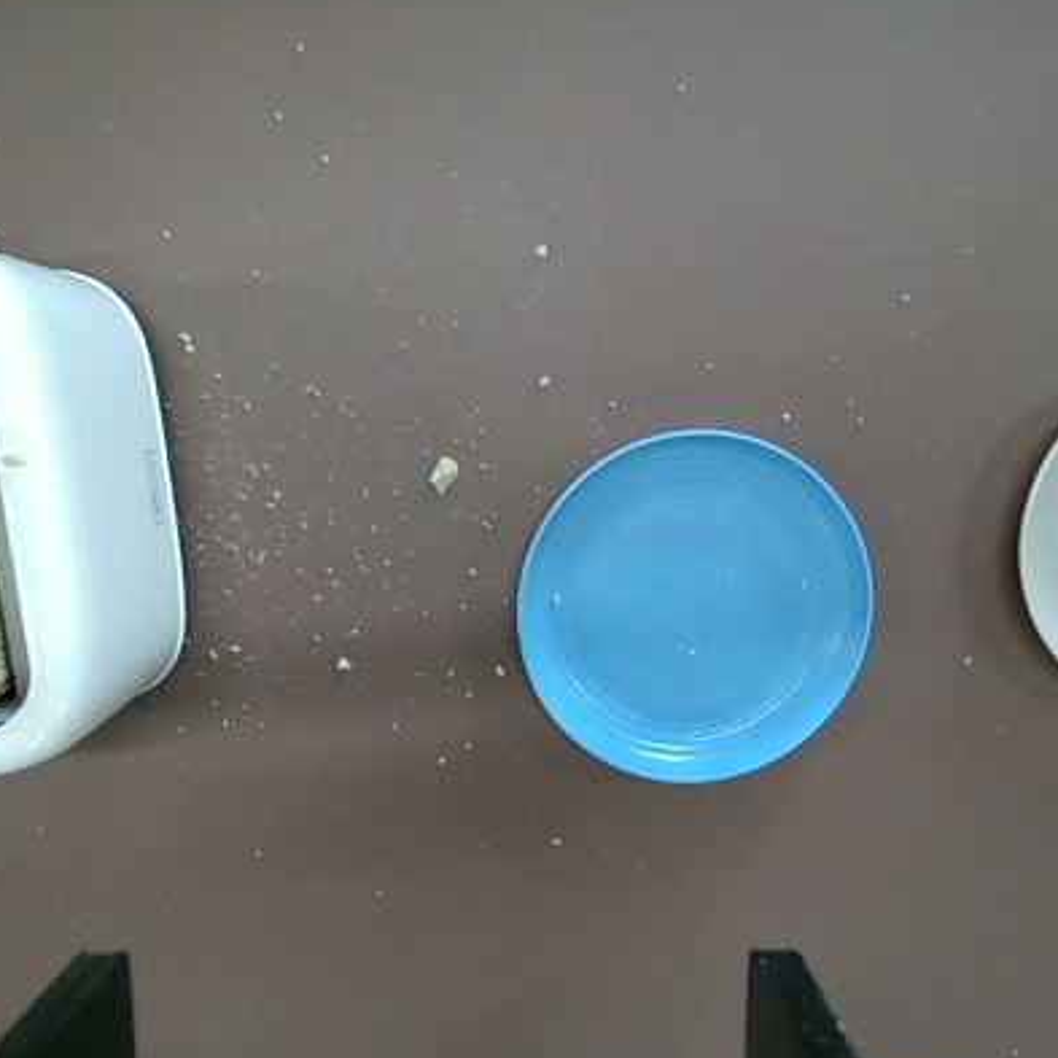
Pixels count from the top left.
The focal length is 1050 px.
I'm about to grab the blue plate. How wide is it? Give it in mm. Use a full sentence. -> Side to side, the width of the blue plate is about 198 mm.
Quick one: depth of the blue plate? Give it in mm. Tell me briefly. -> The camera depth at the blue plate is 592 mm.
